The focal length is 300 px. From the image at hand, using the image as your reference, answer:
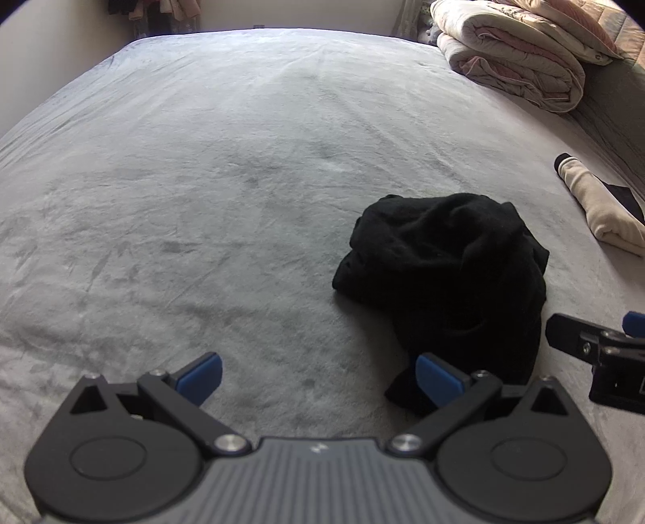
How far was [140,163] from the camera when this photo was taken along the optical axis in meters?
0.312

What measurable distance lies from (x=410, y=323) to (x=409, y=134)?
0.328 meters

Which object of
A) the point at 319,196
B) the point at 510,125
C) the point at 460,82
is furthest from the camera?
the point at 460,82

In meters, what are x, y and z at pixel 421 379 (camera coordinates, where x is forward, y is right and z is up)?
(0.136, 0.050, -0.046)

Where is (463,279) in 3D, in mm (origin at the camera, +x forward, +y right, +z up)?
(150, 79, 3)

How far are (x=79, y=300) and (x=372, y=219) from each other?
0.819 ft

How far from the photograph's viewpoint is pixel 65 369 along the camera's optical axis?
16.6 cm

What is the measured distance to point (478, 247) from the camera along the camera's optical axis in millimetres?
143

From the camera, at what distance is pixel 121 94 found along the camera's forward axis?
490 millimetres

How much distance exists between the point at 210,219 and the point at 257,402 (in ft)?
0.555

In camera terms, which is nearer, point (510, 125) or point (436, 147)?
point (436, 147)

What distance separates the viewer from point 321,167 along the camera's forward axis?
0.317m

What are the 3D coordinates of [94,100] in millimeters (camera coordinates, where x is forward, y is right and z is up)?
(498, -570, 470)

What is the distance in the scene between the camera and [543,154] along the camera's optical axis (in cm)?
42.8

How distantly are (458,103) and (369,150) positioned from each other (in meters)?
0.362

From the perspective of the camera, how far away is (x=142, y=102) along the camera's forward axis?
17.34 inches

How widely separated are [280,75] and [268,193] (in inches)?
16.27

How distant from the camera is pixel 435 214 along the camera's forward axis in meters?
0.168

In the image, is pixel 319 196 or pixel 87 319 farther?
pixel 319 196

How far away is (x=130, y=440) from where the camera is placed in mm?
53

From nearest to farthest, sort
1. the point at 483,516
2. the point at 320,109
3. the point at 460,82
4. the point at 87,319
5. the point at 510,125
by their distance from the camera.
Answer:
the point at 483,516 → the point at 87,319 → the point at 320,109 → the point at 510,125 → the point at 460,82

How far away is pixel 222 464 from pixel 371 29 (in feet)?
8.419

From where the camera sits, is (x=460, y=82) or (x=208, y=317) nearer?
(x=208, y=317)
